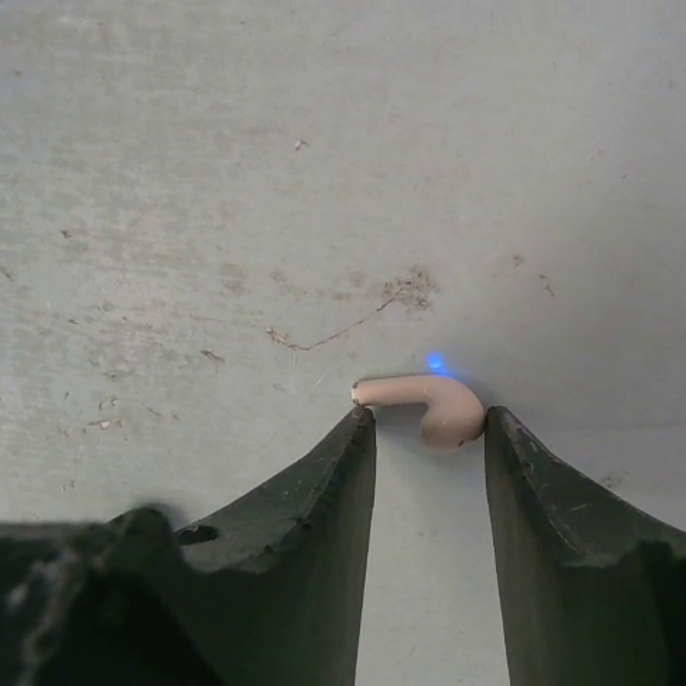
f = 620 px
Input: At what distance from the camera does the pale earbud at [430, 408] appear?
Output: 15.0 centimeters
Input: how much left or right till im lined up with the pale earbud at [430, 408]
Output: 0.1 centimeters to the right
